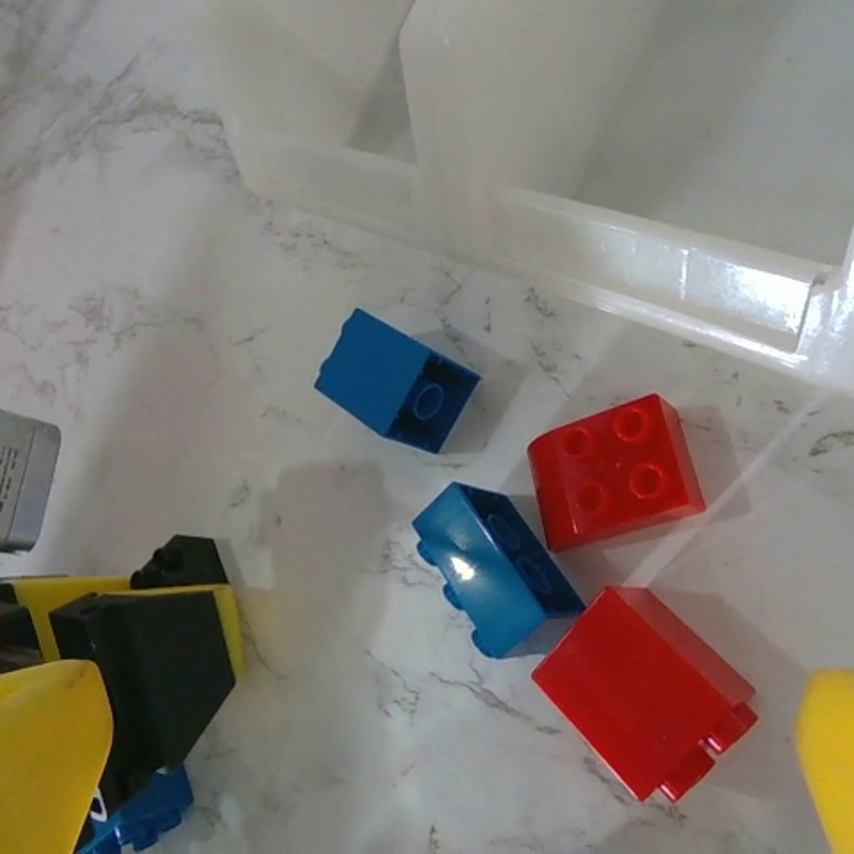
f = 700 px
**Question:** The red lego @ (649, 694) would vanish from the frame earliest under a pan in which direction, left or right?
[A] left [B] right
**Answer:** [A]

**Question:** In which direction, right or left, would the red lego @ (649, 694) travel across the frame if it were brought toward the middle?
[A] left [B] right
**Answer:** [A]

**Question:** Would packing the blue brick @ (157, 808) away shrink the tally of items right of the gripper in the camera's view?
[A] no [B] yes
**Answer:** [A]

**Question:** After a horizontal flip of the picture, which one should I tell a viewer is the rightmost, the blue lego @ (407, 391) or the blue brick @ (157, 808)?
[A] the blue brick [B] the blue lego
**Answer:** [A]

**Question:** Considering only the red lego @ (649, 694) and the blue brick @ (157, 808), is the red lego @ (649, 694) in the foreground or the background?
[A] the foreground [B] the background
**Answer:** [A]

